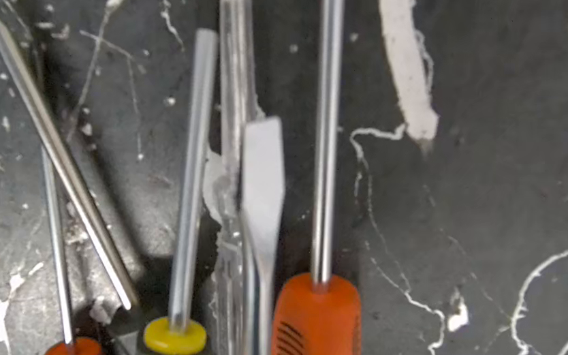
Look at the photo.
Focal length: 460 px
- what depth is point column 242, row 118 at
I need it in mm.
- 100 mm
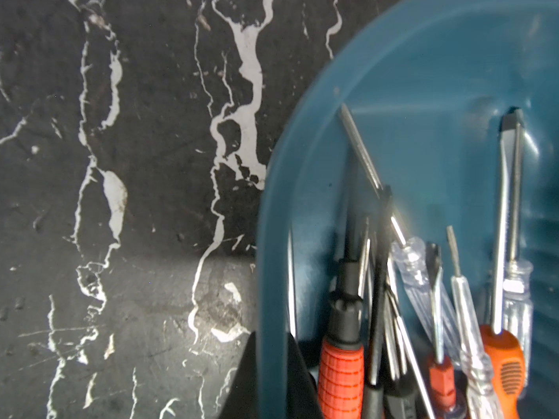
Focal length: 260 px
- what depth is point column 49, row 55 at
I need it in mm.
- 94 mm
